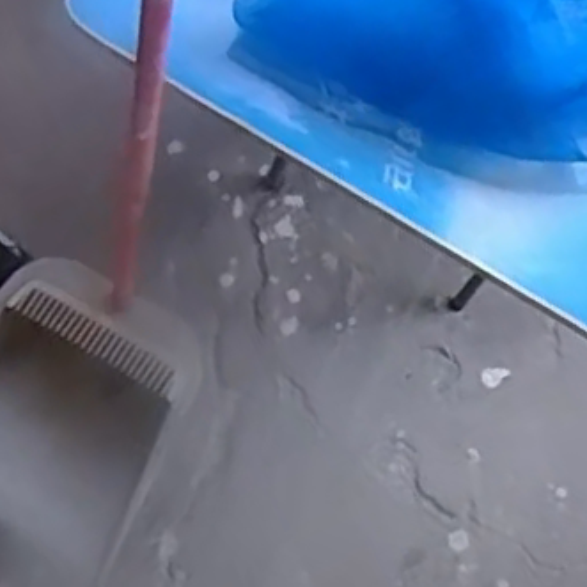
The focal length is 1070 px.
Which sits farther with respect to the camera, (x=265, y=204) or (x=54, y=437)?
(x=265, y=204)

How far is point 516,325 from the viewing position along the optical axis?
1390mm

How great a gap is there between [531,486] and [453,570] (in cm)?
13.9

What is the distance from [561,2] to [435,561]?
0.694m

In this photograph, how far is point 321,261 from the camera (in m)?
1.375

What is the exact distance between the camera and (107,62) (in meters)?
1.435

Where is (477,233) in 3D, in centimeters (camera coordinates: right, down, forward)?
(14.6, -4.9, 86.7)

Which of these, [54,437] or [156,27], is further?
[54,437]

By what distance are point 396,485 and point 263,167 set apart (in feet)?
1.429

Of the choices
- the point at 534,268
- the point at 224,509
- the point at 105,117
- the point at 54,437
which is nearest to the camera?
the point at 534,268

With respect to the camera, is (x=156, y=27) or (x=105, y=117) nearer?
(x=156, y=27)

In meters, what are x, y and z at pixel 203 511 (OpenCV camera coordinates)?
(-0.109, 0.257, 1.274)

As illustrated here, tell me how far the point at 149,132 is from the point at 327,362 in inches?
23.56

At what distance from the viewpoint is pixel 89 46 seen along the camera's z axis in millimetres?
1433

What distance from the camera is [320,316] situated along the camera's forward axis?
1.364 meters

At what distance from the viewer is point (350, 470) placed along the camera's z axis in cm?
131.7

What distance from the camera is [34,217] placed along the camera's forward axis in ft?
4.599

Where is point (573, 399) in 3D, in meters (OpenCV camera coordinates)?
(0.347, 0.131, 1.370)

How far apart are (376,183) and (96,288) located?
367 millimetres

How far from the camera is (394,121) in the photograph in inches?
34.82

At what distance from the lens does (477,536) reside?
130.7cm

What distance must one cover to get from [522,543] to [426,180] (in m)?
0.603

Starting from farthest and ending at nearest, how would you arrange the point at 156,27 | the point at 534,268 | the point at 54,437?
1. the point at 54,437
2. the point at 534,268
3. the point at 156,27
